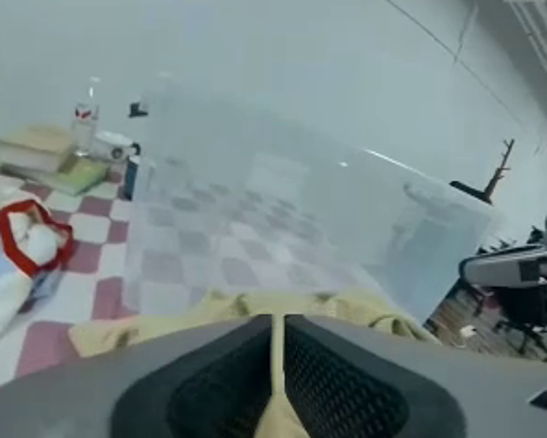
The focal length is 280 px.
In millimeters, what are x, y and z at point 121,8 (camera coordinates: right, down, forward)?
(-820, -1085, 1115)

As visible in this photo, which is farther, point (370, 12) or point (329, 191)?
point (370, 12)

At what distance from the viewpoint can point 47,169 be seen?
1.602 ft

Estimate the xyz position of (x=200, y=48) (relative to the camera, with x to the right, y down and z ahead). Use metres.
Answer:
(-0.415, -0.941, 1.356)

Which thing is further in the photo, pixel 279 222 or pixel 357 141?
pixel 357 141

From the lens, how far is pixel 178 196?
10.95 inches

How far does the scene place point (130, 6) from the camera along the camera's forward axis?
44.36 inches

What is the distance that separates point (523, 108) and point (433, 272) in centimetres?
371.9

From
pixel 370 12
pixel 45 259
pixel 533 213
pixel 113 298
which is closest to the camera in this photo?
pixel 45 259

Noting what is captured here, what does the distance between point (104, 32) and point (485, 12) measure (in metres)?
3.12

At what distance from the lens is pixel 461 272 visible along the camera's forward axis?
26.1cm

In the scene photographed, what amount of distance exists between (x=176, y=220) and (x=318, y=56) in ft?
5.59

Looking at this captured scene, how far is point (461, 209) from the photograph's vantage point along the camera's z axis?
37.2cm

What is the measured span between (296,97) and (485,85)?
2073 millimetres

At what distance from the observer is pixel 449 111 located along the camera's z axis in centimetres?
214.1

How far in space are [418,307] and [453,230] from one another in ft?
0.57

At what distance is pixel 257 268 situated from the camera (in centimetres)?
34.7

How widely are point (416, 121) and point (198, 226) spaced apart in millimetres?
2317

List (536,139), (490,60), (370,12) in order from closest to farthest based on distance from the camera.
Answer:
(370,12) → (490,60) → (536,139)

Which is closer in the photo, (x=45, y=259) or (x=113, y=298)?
(x=45, y=259)

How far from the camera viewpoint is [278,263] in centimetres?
35.0

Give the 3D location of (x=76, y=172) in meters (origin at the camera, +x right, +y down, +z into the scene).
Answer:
(-0.445, -0.093, 0.551)

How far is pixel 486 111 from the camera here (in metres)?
2.31
